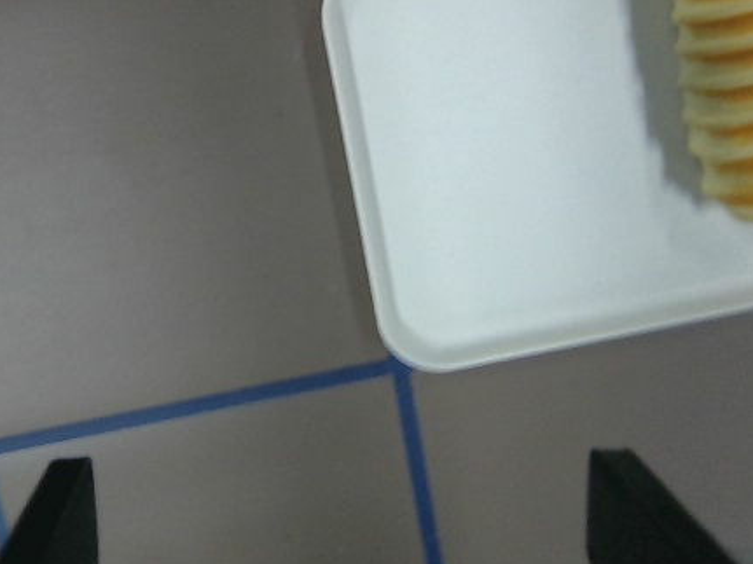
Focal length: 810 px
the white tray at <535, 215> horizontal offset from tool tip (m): right: 0.120
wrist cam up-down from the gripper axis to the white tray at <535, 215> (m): up: 0.016
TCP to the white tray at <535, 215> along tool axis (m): 0.258
